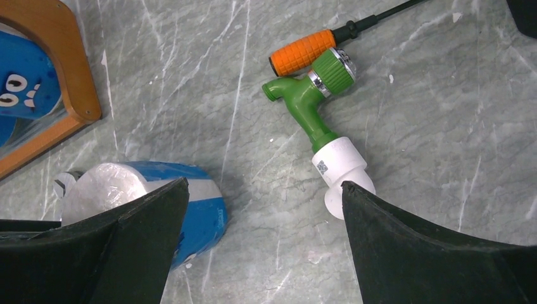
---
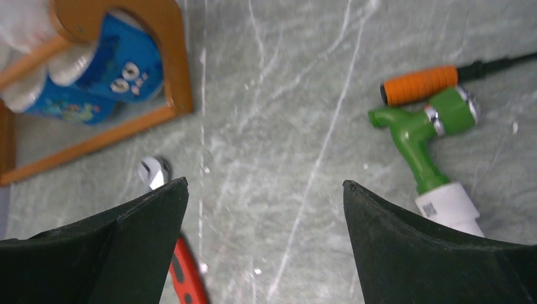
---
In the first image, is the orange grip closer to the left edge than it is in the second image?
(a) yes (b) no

(a) yes

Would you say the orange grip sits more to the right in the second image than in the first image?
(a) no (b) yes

(b) yes

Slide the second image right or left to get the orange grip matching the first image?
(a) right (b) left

(b) left

